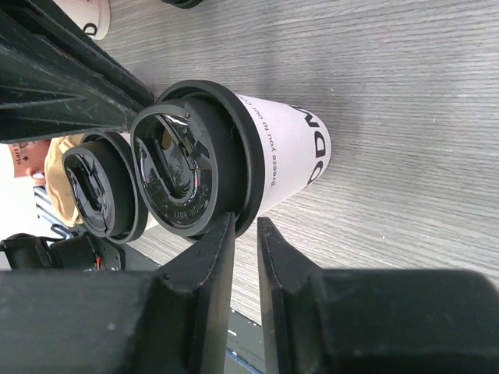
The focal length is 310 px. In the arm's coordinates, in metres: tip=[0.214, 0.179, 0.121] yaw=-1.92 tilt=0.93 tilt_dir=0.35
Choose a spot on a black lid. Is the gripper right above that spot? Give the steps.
Black lid: pixel (188, 147)
Where the gripper would land: (244, 223)
Error right in the image: about -0.021 m
Error up in the image: about 0.036 m
Image right, in the arm's axes = (cos(yaw), sin(yaw)) = (cos(-1.92), sin(-1.92)) = (-0.342, -0.940)
Image up, in the arm's axes = (-sin(yaw), cos(yaw)) = (0.940, -0.342)
Move = error right * image right + error up * image up = -0.021 * (-0.342, -0.940) + 0.036 * (0.940, -0.342) = (0.041, 0.007) m
Target = tip + move = (0.214, 0.179) + (0.041, 0.007) = (0.255, 0.186) m
Length of the move = sqrt(0.041^2 + 0.007^2) = 0.042 m
Lined up (within 0.02 m)? 0.042 >= 0.02, so no
